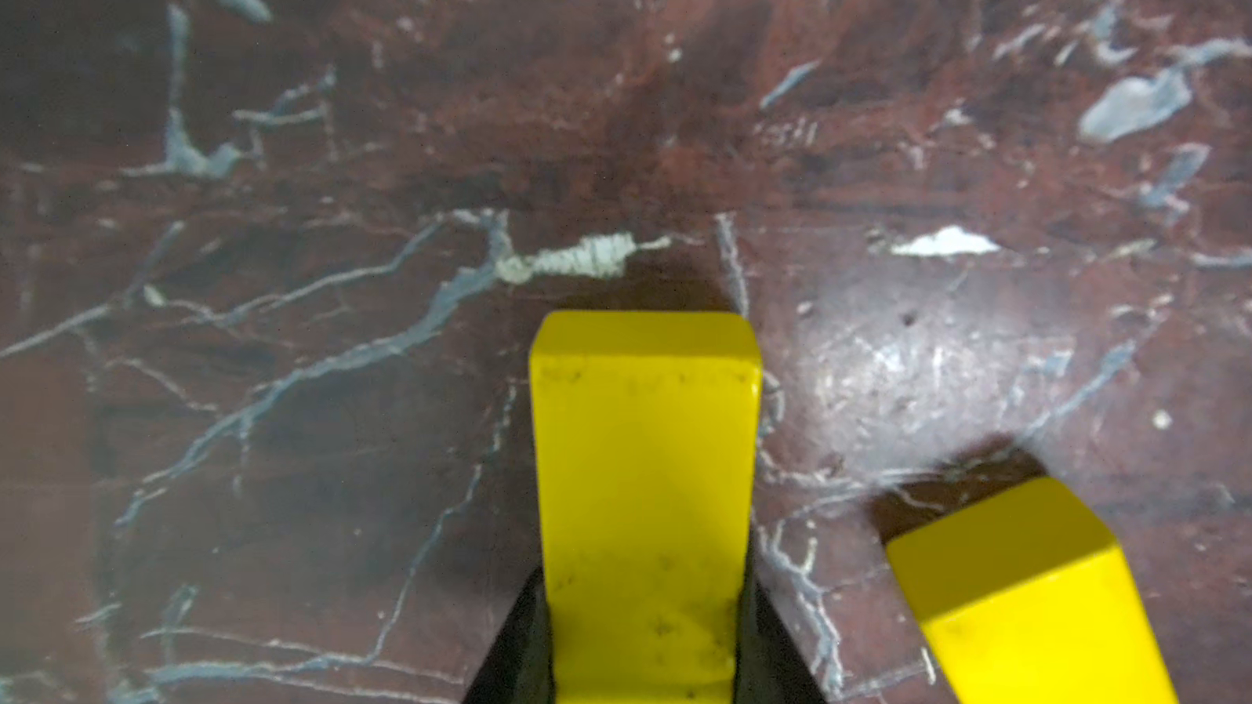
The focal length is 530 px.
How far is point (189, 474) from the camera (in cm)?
9.2
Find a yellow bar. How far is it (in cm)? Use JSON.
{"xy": [644, 382], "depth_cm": 6.8}
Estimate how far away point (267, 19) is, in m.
0.07
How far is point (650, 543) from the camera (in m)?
0.07
